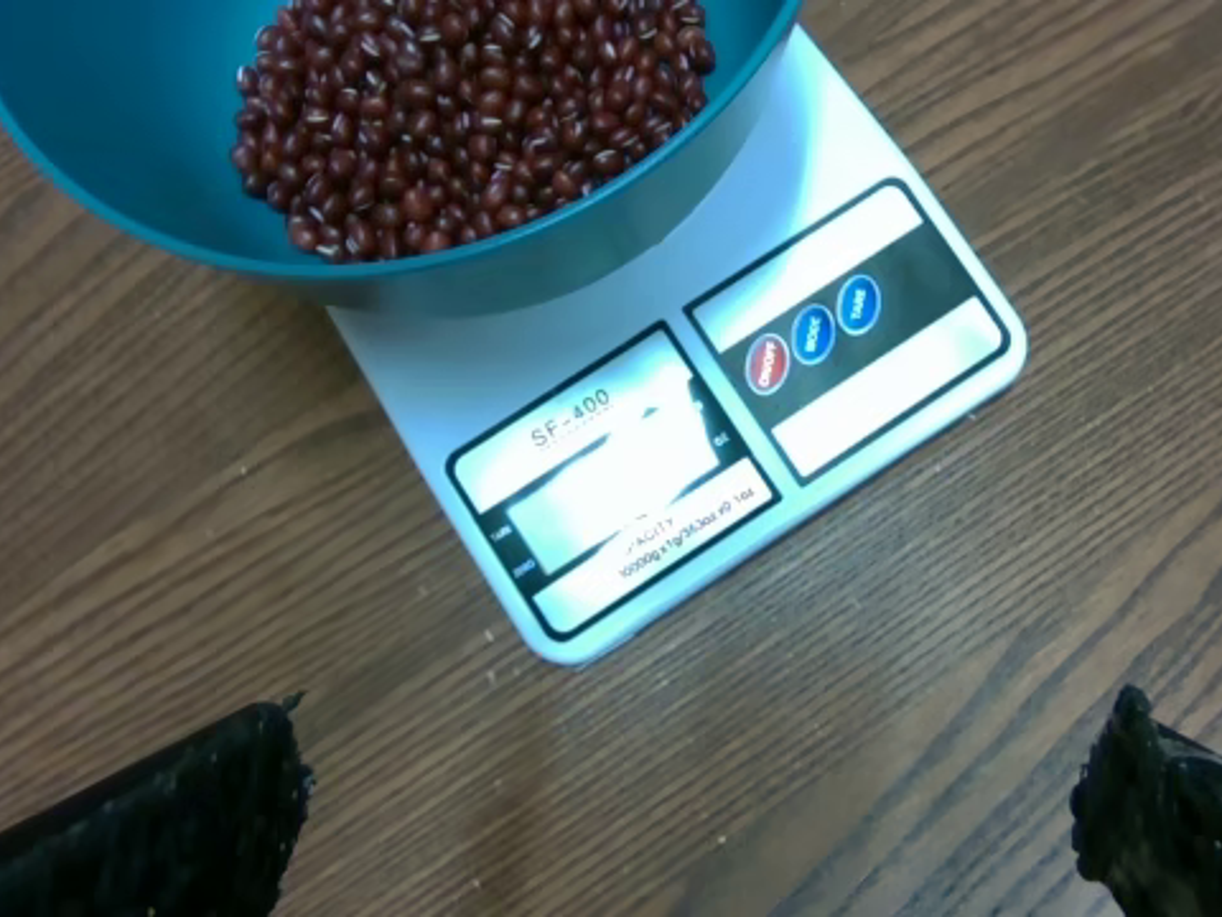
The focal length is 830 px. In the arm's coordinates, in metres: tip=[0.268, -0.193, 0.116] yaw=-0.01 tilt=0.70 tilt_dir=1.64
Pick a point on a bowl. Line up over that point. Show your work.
Bowl: pixel (103, 75)
Where the gripper would land: (734, 703)
Offset right in the image ≈ -0.133 m
Offset up in the image ≈ 0.130 m
Image right, in the arm's axes = (cos(yaw), sin(yaw)) = (cos(-0.01), sin(-0.01)) = (1.000, -0.010)
Image up, in the arm's axes = (-sin(yaw), cos(yaw)) = (0.010, 1.000)
Move = offset right × image right + offset up × image up = -0.133 × (1.000, -0.010) + 0.130 × (0.010, 1.000) = (-0.132, 0.131) m
Target = tip + move = (0.268, -0.193) + (-0.132, 0.131) = (0.136, -0.062) m
Distance to move = √((-0.132)² + 0.131²) = 0.186 m
Lined up before the move (within 0.02 m)? 0.186 ≥ 0.02, so no
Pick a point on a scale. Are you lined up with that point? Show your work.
Scale: pixel (640, 419)
Where the gripper would land: (734, 703)
Offset right in the image ≈ -0.024 m
Offset up in the image ≈ 0.071 m
Image right, in the arm's axes = (cos(yaw), sin(yaw)) = (cos(-0.01), sin(-0.01)) = (1.000, -0.010)
Image up, in the arm's axes = (-sin(yaw), cos(yaw)) = (0.010, 1.000)
Move = offset right × image right + offset up × image up = -0.024 × (1.000, -0.010) + 0.071 × (0.010, 1.000) = (-0.023, 0.071) m
Target = tip + move = (0.268, -0.193) + (-0.023, 0.071) = (0.245, -0.122) m
Distance to move = √((-0.023)² + 0.071²) = 0.075 m
Lined up (within 0.02 m)? 0.075 ≥ 0.02, so no
